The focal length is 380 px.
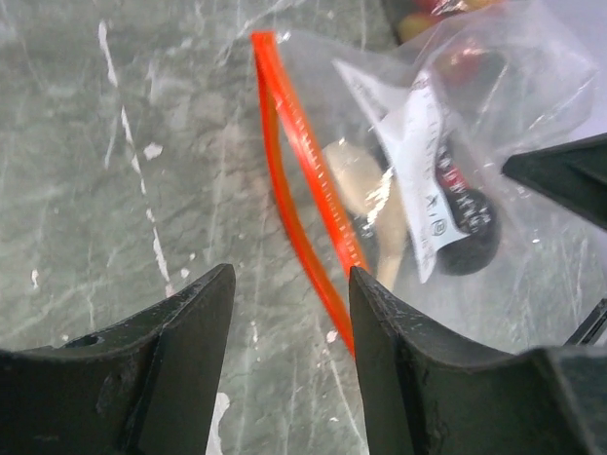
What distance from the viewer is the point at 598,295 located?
51.8 centimetres

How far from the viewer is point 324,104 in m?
0.25

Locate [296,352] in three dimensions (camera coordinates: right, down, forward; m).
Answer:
(-0.004, 0.069, 0.210)

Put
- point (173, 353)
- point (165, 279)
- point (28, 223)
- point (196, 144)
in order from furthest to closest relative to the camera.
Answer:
point (196, 144)
point (165, 279)
point (28, 223)
point (173, 353)

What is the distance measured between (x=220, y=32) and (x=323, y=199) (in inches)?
4.77

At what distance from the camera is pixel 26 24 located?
0.16 metres

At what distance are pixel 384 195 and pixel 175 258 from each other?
116 mm

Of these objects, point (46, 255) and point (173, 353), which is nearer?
point (173, 353)

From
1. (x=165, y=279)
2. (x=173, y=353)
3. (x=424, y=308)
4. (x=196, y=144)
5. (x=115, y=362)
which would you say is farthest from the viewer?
(x=424, y=308)

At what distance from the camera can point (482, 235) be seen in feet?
0.77

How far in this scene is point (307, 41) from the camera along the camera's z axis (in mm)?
258

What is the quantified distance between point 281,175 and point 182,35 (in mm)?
90

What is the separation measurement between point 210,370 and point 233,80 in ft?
0.53

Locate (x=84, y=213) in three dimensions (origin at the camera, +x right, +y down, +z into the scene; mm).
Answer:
(-92, -6, 159)

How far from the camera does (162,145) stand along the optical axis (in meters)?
0.18

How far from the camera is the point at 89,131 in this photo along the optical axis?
0.544 ft

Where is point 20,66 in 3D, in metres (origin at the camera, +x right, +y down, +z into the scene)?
(-0.115, -0.065, 0.155)

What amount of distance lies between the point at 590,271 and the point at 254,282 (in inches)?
20.68

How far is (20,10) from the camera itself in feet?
0.52

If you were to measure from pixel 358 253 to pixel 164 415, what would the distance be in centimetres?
11.2

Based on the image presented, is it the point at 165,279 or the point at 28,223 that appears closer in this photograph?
the point at 28,223

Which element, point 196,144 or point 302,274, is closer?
point 196,144

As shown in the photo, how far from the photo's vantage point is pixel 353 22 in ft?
0.96
